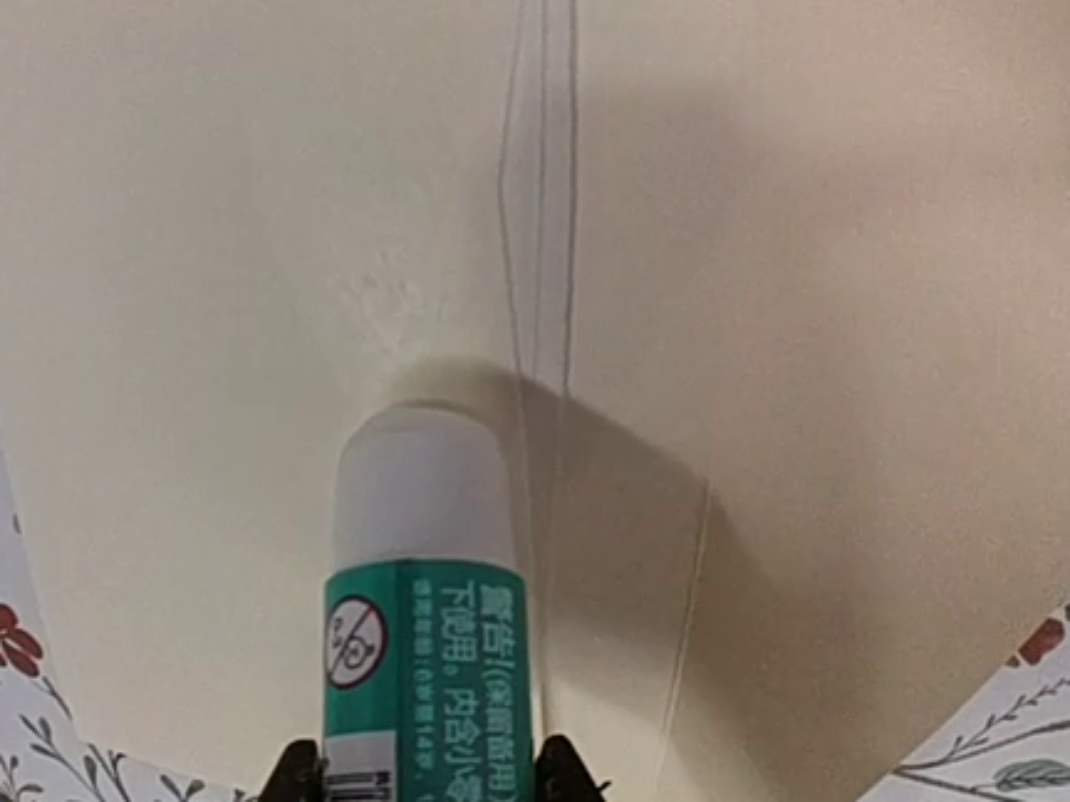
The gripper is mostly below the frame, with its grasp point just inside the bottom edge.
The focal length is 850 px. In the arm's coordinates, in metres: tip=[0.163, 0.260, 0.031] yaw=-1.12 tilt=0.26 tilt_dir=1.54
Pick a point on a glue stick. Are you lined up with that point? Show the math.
Glue stick: at (424, 642)
Going straight down, the gripper lands at: (471, 641)
Offset right in the picture ≈ 0.001 m
Offset up in the picture ≈ 0.025 m
Picture right, in the arm's axes = (cos(yaw), sin(yaw)) = (cos(-1.12), sin(-1.12)) = (0.436, -0.900)
Picture up, in the arm's axes = (-sin(yaw), cos(yaw)) = (0.900, 0.436)
Move = offset right × picture right + offset up × picture up = 0.001 × (0.436, -0.900) + 0.025 × (0.900, 0.436) = (0.023, 0.010) m
Goal = tip + move = (0.163, 0.260) + (0.023, 0.010) = (0.186, 0.270) m
Distance to move = √(0.023² + 0.010²) = 0.025 m
Lined up (within 0.02 m)? 0.025 ≥ 0.02, so no
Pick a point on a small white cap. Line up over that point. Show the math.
Small white cap: at (424, 471)
Going straight down, the gripper lands at: (471, 641)
Offset right in the picture ≈ -0.003 m
Offset up in the picture ≈ 0.036 m
Picture right, in the arm's axes = (cos(yaw), sin(yaw)) = (cos(-1.12), sin(-1.12)) = (0.436, -0.900)
Picture up, in the arm's axes = (-sin(yaw), cos(yaw)) = (0.900, 0.436)
Move = offset right × picture right + offset up × picture up = -0.003 × (0.436, -0.900) + 0.036 × (0.900, 0.436) = (0.031, 0.018) m
Goal = tip + move = (0.163, 0.260) + (0.031, 0.018) = (0.194, 0.278) m
Distance to move = √(0.031² + 0.018²) = 0.036 m
Lined up to begin with (within 0.02 m)? 0.036 ≥ 0.02, so no
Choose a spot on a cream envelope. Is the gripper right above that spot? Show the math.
Cream envelope: at (887, 295)
Going straight down, the gripper lands at: (471, 641)
Offset right in the picture ≈ 0.052 m
Offset up in the picture ≈ 0.054 m
Picture right, in the arm's axes = (cos(yaw), sin(yaw)) = (cos(-1.12), sin(-1.12)) = (0.436, -0.900)
Picture up, in the arm's axes = (-sin(yaw), cos(yaw)) = (0.900, 0.436)
Move = offset right × picture right + offset up × picture up = 0.052 × (0.436, -0.900) + 0.054 × (0.900, 0.436) = (0.071, -0.023) m
Goal = tip + move = (0.163, 0.260) + (0.071, -0.023) = (0.234, 0.237) m
Distance to move = √(0.071² + (-0.023)²) = 0.075 m
Lined up (within 0.02 m)? 0.075 ≥ 0.02, so no
